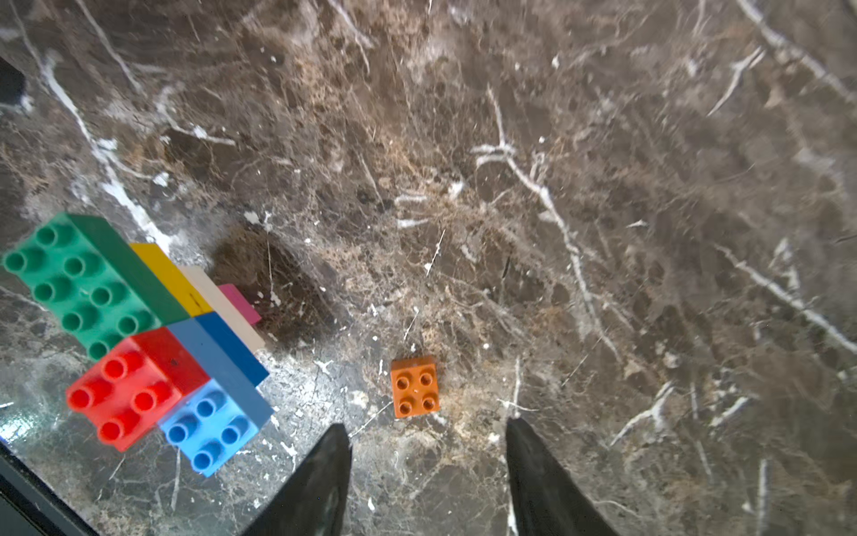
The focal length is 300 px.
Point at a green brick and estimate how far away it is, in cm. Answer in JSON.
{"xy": [85, 274], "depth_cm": 13.1}
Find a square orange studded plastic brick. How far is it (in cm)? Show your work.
Position in the image: (412, 373)
Endpoints: (392, 389), (437, 384)
Apparent size = sqrt((437 - 392)^2 + (389 - 384)^2) = 45 px
Physical size ≈ 3.1 cm
Depth = focal length * physical size / apparent size = 300 * 3.1 / 45 = 20.7 cm
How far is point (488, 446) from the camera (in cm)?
23.7
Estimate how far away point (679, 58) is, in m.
0.245
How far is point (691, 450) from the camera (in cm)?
25.6
